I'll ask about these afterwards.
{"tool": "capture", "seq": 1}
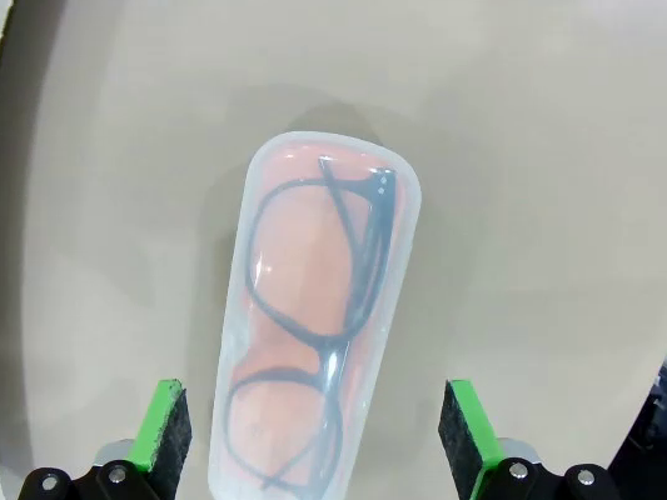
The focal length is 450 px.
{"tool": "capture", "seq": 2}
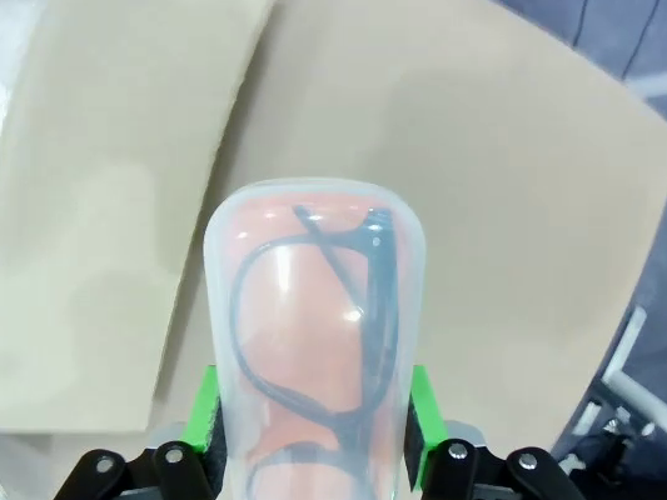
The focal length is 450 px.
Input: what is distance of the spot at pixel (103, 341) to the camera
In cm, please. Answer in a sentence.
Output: Relative to the camera, the spot at pixel (103, 341) sits at a depth of 25.5cm.
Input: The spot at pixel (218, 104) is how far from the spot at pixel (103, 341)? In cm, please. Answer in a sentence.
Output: As the crow flies, the spot at pixel (103, 341) to the spot at pixel (218, 104) is 16.1cm.
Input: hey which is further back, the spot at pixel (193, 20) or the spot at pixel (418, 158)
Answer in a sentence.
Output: From the camera's viewpoint, the farther of the spot at pixel (193, 20) and the spot at pixel (418, 158) is the spot at pixel (418, 158).
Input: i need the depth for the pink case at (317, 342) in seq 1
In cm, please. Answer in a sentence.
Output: In camera coordinates, the pink case at (317, 342) in seq 1 has a depth of 18.2cm.
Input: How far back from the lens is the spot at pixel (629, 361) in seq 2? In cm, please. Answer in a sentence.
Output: From where the picture was taken, the spot at pixel (629, 361) in seq 2 is about 128.6cm away.
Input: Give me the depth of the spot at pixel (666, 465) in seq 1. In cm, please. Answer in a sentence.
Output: The distance between the lens and the spot at pixel (666, 465) in seq 1 is 105.3cm.
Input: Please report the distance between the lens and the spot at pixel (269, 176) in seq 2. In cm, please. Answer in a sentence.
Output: From the lens, the spot at pixel (269, 176) in seq 2 is about 29.5cm away.
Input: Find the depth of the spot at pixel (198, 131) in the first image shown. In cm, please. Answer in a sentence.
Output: From where the picture was taken, the spot at pixel (198, 131) in the first image shown is about 16.4cm away.
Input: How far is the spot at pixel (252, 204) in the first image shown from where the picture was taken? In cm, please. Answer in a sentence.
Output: The z-distance from the camera to the spot at pixel (252, 204) in the first image shown is 16.9cm.
